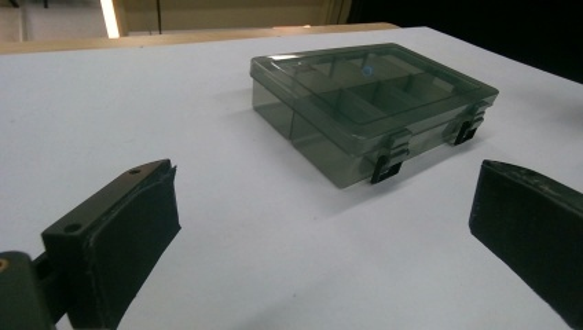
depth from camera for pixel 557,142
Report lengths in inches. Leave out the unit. 12.7
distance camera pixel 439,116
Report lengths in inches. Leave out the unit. 9.0
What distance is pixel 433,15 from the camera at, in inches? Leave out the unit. 49.7
